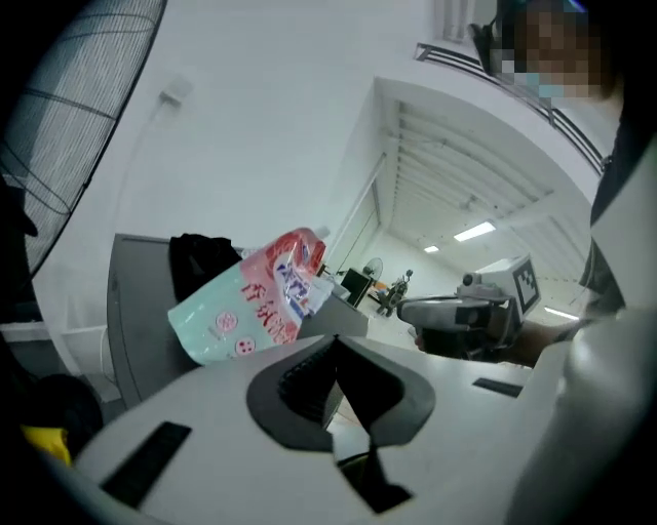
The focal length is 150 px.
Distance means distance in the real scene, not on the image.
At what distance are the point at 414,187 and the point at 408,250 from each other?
8.788ft

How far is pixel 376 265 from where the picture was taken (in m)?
3.472

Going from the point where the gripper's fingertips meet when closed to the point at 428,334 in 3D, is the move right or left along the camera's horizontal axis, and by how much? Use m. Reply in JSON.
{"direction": "right", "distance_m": 0.116}

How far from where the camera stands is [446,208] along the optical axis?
2.405m

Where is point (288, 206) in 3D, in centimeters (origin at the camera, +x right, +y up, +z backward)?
(-28.5, 37.4, -101.0)

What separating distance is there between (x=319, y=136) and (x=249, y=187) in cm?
56.6

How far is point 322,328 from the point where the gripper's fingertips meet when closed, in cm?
26.7

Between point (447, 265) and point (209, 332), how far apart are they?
5635 mm

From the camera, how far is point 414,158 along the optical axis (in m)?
1.815

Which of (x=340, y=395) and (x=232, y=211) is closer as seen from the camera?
(x=340, y=395)

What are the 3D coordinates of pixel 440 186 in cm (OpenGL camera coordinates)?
(172.3, 117.1, -197.8)

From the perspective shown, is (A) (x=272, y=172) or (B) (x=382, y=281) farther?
(B) (x=382, y=281)

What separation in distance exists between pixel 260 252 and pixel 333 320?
0.297 metres

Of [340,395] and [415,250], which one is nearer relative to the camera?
[340,395]

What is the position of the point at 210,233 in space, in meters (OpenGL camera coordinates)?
(-0.574, 0.133, -0.629)

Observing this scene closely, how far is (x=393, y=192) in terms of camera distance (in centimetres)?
307.1

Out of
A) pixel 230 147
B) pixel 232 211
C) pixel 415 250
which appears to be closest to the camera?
pixel 230 147

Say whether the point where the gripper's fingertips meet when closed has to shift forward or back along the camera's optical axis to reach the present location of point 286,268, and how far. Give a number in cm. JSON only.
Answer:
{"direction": "forward", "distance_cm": 10.4}

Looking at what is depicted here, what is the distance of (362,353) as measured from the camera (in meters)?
0.081

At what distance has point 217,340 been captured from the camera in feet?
0.420

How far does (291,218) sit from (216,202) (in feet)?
1.876

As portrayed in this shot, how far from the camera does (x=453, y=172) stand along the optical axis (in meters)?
1.563

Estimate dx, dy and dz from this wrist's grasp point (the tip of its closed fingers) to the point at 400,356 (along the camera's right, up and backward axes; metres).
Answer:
(0.029, 0.002, 0.040)

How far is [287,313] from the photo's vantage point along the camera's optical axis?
206 millimetres

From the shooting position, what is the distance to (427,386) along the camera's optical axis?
44mm

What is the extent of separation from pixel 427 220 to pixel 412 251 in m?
1.544

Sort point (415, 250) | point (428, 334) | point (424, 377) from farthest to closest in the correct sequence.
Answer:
1. point (415, 250)
2. point (428, 334)
3. point (424, 377)
